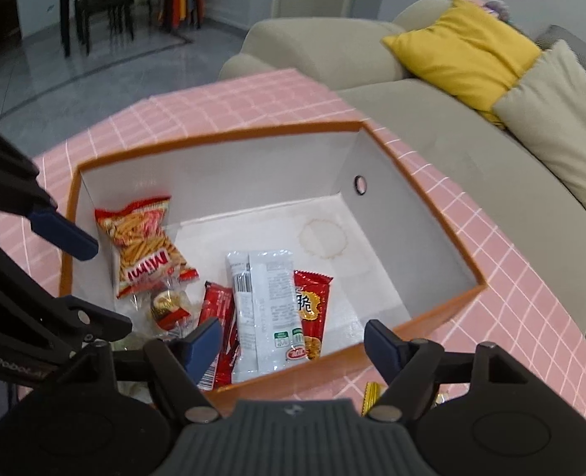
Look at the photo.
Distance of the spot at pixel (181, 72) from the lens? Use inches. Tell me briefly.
The camera sees the spot at pixel (181, 72) at a depth of 58.3 in.
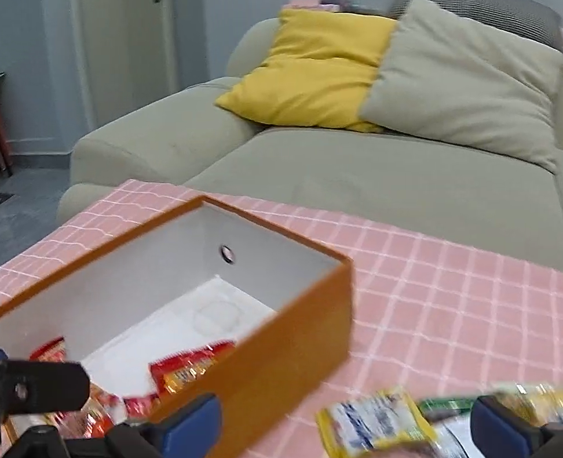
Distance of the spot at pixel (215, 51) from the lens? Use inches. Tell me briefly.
The camera sees the spot at pixel (215, 51) at a depth of 64.2 in.
